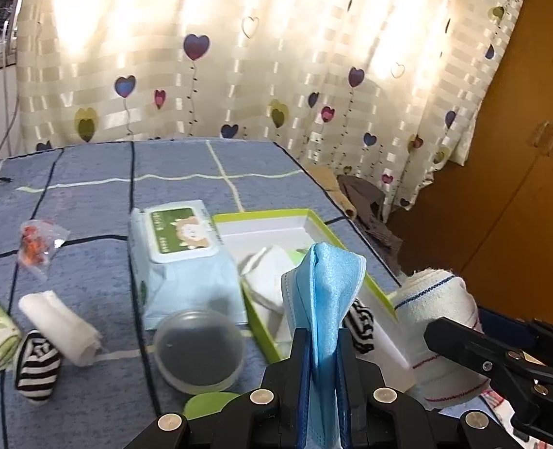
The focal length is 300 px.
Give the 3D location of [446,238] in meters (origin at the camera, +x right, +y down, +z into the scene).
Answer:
(0.617, 0.038, 0.968)

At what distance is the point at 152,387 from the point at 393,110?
3.077 ft

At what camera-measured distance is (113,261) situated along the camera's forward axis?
1.016 ft

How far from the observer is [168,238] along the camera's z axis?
0.267 meters

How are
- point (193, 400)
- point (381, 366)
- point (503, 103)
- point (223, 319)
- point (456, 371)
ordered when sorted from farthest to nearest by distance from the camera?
point (503, 103) > point (381, 366) > point (223, 319) > point (193, 400) > point (456, 371)

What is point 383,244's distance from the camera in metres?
0.859

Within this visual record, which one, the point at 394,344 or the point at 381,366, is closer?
the point at 381,366

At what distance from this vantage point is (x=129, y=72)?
0.502m

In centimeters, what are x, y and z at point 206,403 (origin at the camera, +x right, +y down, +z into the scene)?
(-5.0, 11.4, 16.7)

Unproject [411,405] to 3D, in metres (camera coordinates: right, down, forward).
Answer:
(0.035, 0.048, 0.063)

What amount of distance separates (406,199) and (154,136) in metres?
0.856

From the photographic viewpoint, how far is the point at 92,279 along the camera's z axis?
28.3cm

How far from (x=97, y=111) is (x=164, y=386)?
21.60 inches

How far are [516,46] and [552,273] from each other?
76.6 cm

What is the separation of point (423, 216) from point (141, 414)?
1107 mm

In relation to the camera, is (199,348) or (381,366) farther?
(381,366)

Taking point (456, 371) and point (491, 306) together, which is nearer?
point (456, 371)

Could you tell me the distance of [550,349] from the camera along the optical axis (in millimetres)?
112

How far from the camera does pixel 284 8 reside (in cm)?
55.7

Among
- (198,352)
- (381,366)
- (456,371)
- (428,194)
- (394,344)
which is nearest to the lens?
(456,371)

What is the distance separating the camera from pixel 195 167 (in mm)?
532

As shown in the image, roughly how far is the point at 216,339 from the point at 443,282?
6.50 inches

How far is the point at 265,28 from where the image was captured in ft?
1.877
